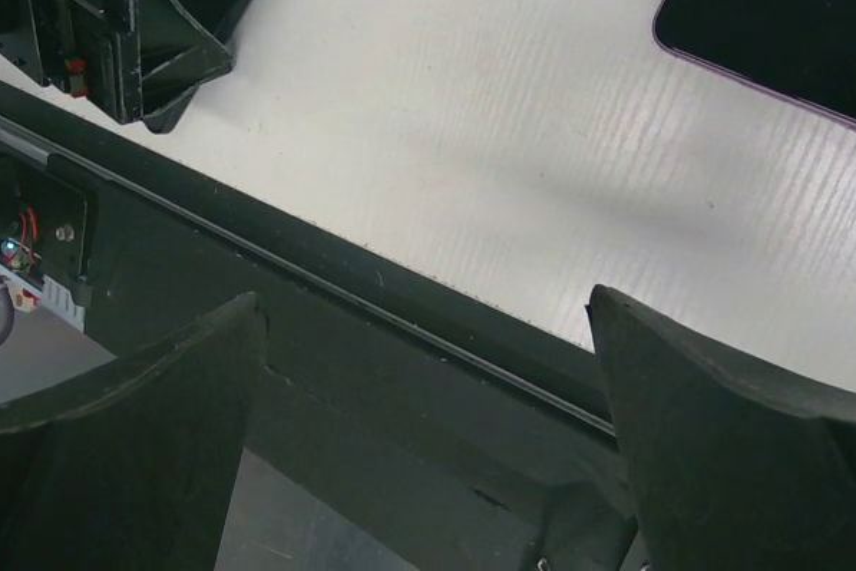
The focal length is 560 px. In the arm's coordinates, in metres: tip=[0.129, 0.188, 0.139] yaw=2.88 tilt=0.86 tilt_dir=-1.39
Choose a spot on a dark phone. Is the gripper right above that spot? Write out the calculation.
Dark phone: at (777, 3)
Where the gripper would land: (554, 238)
Error right in the picture ≈ 0.086 m
Error up in the picture ≈ 0.094 m
Picture right, in the arm's axes = (cos(yaw), sin(yaw)) = (cos(2.88), sin(2.88)) = (-0.966, 0.259)
Picture up, in the arm's axes = (-sin(yaw), cos(yaw)) = (-0.259, -0.966)
Move = error right × picture right + error up × picture up = 0.086 × (-0.966, 0.259) + 0.094 × (-0.259, -0.966) = (-0.107, -0.069) m
Goal = tip + move = (0.129, 0.188) + (-0.107, -0.069) = (0.022, 0.119) m
Distance to move = √((-0.107)² + (-0.069)²) = 0.127 m
Lined up (within 0.02 m)? 0.127 ≥ 0.02, so no
